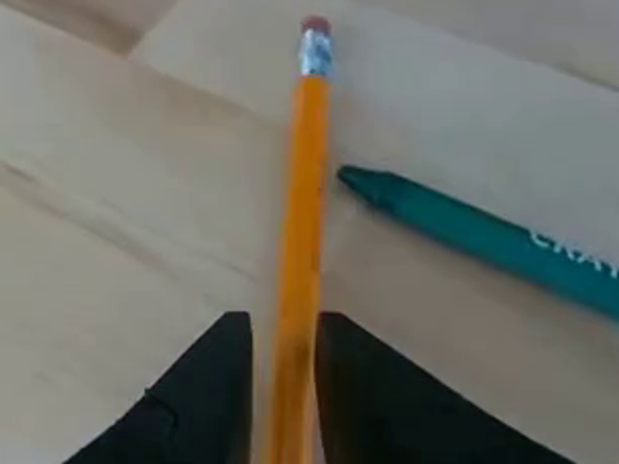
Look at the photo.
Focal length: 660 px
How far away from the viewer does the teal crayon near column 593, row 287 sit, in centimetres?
12.4

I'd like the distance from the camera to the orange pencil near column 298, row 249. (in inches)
5.1

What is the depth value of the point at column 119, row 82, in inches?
6.2

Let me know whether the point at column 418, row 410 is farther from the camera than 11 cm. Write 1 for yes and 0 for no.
0

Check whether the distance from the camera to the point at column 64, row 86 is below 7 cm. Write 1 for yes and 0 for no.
0

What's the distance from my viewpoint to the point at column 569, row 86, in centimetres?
15.7

